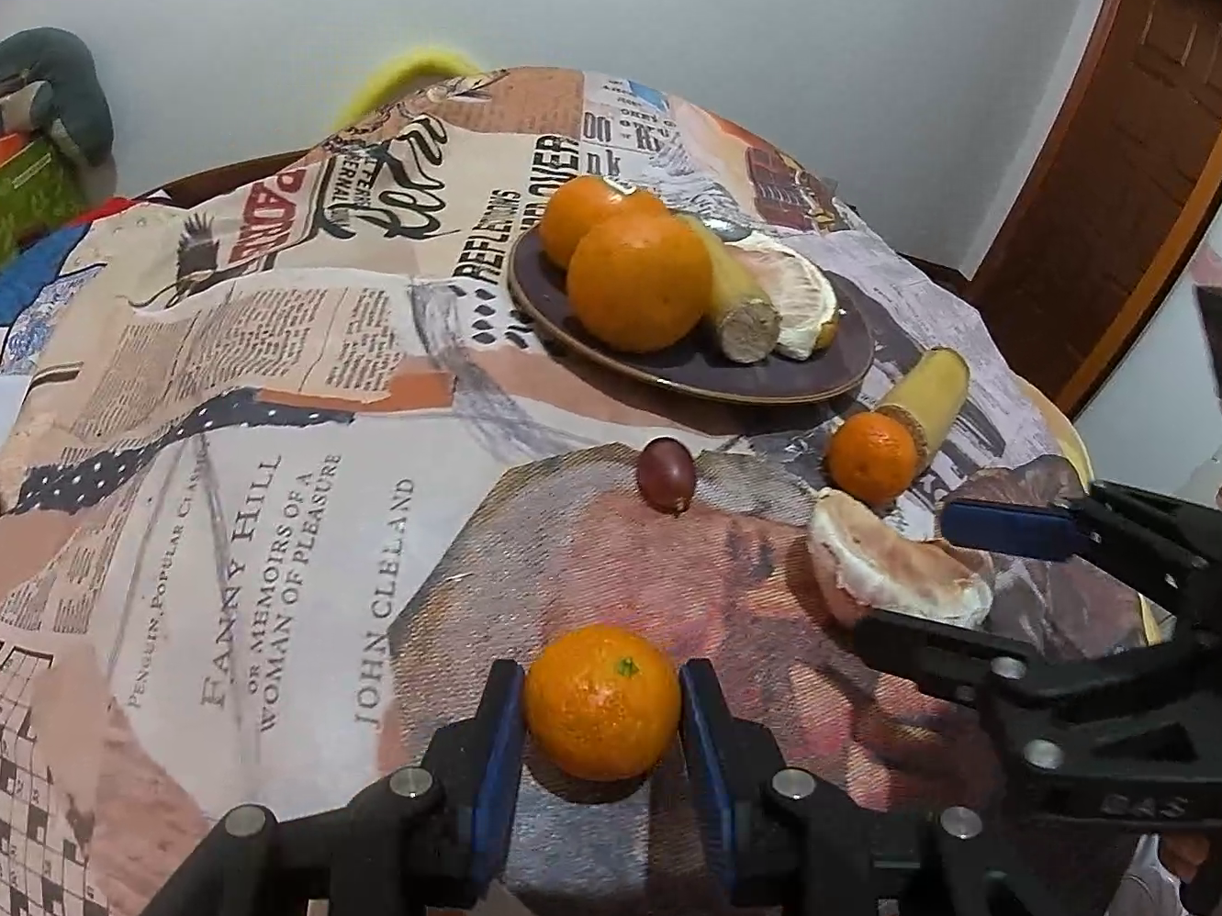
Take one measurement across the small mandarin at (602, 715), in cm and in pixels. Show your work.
Actual size ≈ 3.2 cm
Endpoints: (602, 624), (602, 782)
Size in the image = 782 − 624 = 158 px
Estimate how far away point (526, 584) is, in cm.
16.2
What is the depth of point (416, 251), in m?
0.263
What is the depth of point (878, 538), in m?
0.163
